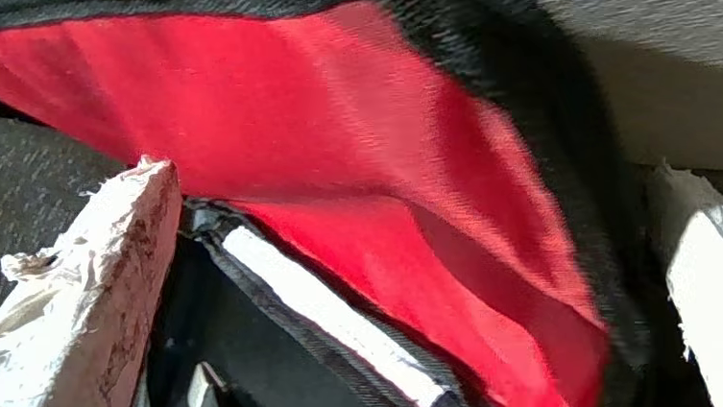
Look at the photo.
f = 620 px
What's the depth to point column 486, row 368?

About 19.9 centimetres

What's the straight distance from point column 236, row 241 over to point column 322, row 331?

About 8.3 centimetres

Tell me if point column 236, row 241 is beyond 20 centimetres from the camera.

Yes

